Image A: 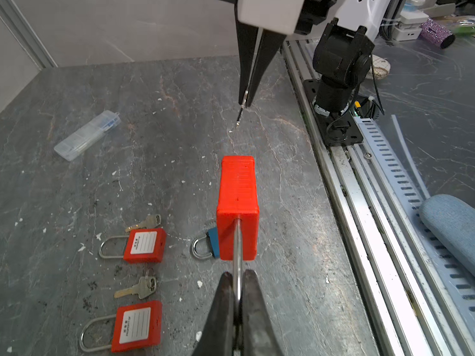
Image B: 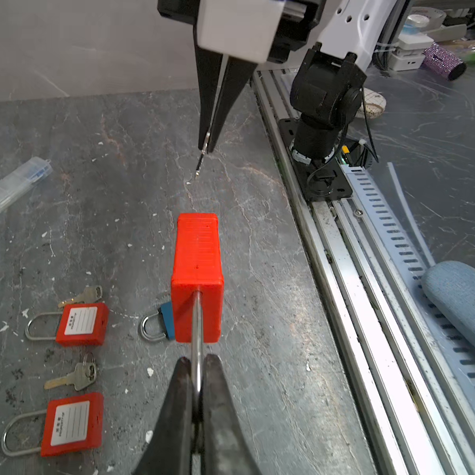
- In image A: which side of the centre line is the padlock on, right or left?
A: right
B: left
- B
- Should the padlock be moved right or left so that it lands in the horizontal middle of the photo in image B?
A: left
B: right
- B
